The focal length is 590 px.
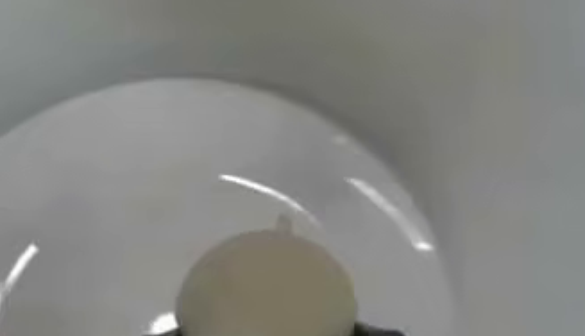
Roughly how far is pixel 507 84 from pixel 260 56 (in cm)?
17.0

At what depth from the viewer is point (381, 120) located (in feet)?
1.215

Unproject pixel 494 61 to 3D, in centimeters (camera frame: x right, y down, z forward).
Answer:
(13.1, -6.9, 40.2)

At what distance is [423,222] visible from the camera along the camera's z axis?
13.98 inches

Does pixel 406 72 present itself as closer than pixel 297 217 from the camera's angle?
No

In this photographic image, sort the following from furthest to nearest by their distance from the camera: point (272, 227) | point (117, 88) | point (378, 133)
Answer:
point (378, 133)
point (272, 227)
point (117, 88)

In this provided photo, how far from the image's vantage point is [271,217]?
1.094ft

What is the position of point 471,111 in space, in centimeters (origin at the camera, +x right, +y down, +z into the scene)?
(11.4, -3.6, 39.3)

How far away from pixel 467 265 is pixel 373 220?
0.083m

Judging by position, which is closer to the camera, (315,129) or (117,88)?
(117,88)

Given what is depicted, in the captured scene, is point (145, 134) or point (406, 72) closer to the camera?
point (145, 134)

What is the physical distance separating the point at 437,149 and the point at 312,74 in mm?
95

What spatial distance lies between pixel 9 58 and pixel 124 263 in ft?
0.403

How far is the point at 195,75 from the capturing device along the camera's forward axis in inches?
13.09

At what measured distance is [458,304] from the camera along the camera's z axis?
38.0 cm

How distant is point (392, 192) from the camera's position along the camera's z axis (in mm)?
346

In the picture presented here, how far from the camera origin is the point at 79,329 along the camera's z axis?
29.6 cm

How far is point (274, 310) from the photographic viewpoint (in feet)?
0.739

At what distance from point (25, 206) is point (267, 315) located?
0.142 metres

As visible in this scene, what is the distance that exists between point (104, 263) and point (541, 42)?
0.318 metres

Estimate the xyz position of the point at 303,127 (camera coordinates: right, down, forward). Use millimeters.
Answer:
(5, -22, 333)

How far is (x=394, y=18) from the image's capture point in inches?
14.90

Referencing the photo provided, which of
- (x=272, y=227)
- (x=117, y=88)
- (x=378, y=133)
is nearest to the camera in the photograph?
(x=117, y=88)
